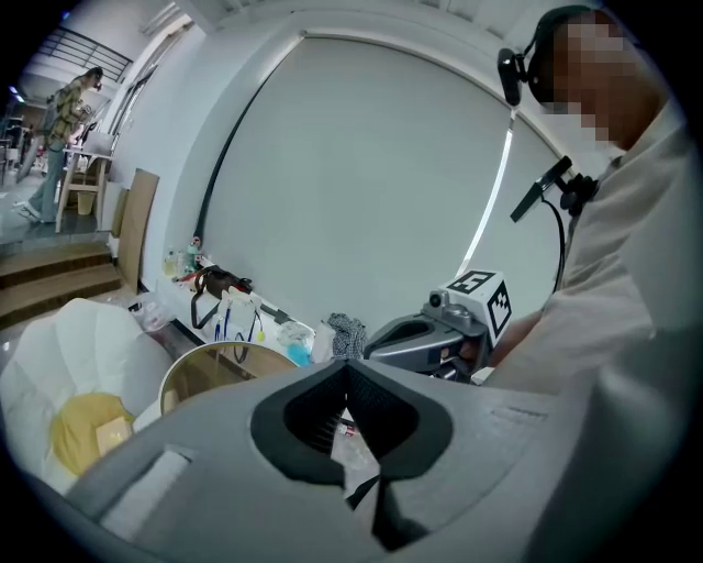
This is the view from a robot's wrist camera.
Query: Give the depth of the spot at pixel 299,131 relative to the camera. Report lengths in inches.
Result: About 31.1 inches.
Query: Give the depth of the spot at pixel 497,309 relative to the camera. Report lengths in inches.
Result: About 5.5 inches.
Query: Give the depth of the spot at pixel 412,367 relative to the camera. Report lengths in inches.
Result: About 5.8 inches.
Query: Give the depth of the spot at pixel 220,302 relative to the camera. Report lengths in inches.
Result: About 32.0 inches.
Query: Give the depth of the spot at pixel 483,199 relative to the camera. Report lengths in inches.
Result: About 29.4 inches.
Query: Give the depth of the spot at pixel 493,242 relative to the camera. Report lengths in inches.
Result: About 31.1 inches.
